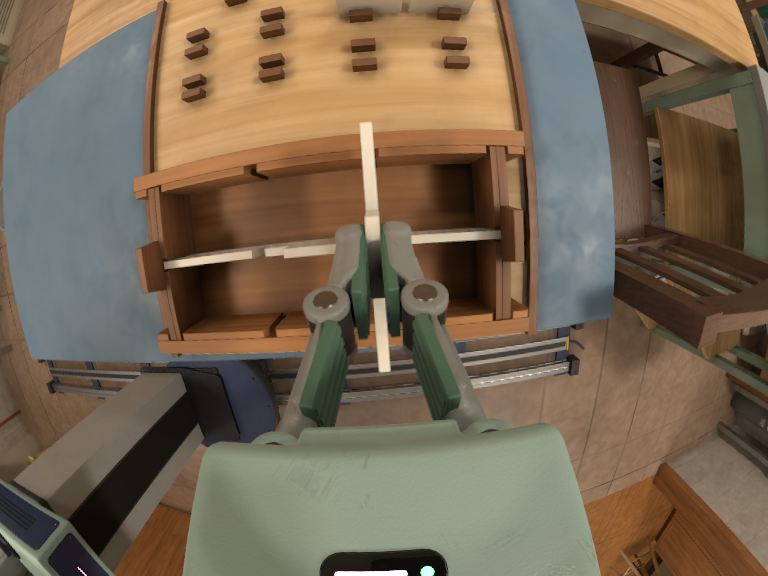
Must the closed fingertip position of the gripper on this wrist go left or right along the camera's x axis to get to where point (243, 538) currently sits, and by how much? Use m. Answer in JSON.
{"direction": "left", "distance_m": 0.019}

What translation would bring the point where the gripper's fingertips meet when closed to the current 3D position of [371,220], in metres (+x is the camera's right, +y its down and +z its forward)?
(-0.001, -0.018, -0.005)

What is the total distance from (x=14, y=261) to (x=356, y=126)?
590 mm

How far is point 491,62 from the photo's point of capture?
25.5cm

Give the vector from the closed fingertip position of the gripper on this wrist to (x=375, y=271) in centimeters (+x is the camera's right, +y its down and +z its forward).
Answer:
(0.0, 0.3, -0.1)

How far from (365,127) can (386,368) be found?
122 millimetres

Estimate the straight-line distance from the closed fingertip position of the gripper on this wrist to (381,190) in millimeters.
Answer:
147

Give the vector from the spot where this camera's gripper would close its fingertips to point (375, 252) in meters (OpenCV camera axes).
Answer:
(0.000, -0.005, -0.002)

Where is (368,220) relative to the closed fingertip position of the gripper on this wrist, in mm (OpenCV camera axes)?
(-3, -18, -5)

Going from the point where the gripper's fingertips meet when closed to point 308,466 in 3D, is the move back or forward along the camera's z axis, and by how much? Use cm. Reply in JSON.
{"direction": "back", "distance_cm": 8.5}

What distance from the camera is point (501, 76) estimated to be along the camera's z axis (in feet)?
0.846

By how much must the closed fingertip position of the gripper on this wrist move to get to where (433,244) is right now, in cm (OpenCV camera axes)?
(4.5, -2.7, 13.8)

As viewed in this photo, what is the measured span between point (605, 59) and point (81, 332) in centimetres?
180.0

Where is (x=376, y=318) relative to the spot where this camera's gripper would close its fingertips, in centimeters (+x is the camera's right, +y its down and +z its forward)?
(0.0, 2.4, 2.9)

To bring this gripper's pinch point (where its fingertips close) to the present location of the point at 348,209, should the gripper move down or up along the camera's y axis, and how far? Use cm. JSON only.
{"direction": "up", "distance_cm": 5.6}

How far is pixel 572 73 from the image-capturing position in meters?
0.265

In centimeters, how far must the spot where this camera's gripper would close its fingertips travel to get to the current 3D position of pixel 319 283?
15.3

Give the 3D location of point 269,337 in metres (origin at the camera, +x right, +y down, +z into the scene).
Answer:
(-0.087, 0.037, 0.239)

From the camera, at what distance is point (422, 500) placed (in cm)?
4.5

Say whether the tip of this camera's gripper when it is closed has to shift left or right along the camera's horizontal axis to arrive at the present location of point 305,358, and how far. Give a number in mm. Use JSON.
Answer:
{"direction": "left", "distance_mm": 18}
